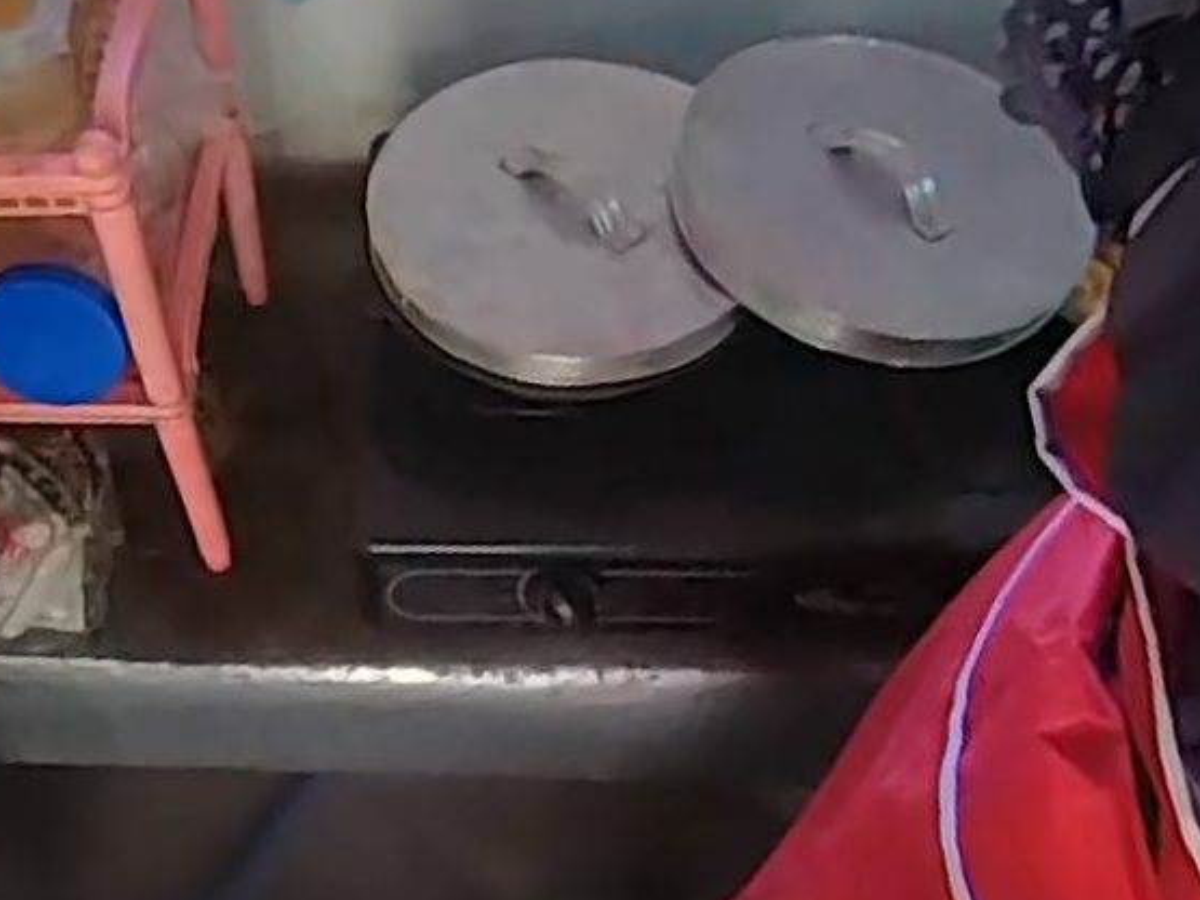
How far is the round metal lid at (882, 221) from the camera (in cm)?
89.0
